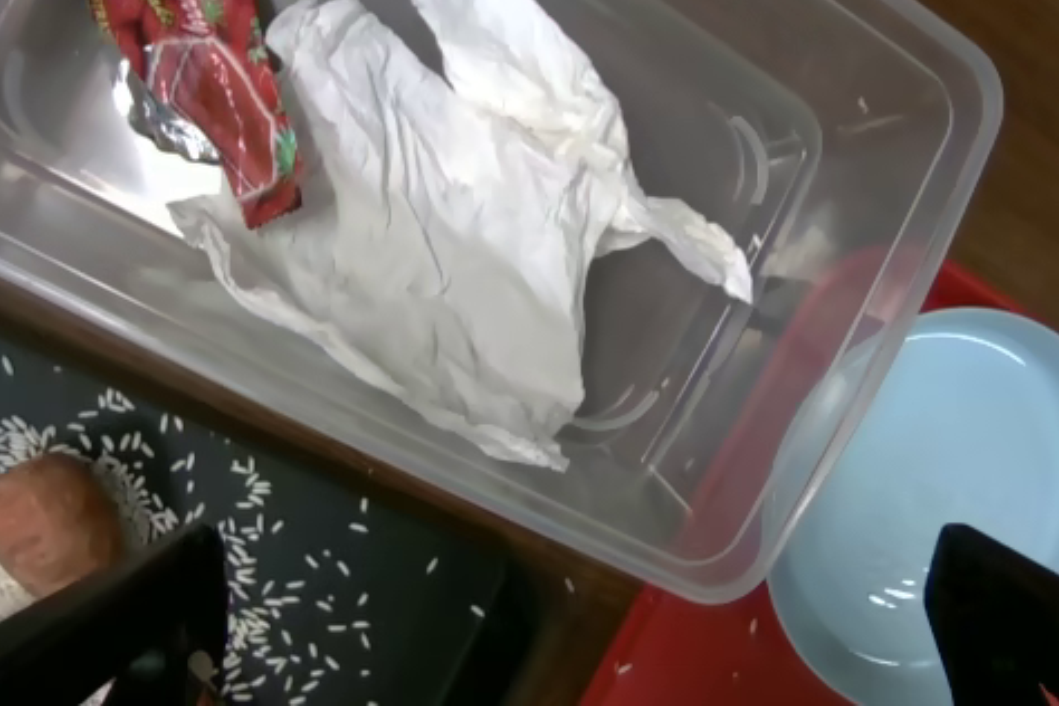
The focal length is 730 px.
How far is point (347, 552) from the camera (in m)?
0.289
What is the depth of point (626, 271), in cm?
30.1
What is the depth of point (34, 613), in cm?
6.8
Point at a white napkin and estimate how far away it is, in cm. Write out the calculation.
Location: (418, 271)
Edges: (280, 13), (580, 372)
Apparent size = sqrt((580 - 280)^2 + (372 - 13)^2) = 468 px
Actual size: about 16.4 cm
Distance = focal length * actual size / apparent size = 730 * 16.4 / 468 = 25.6 cm
